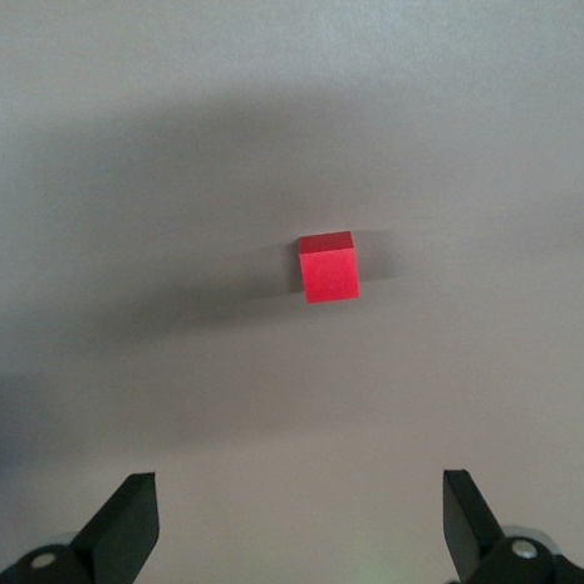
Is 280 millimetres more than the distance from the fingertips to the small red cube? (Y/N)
Y

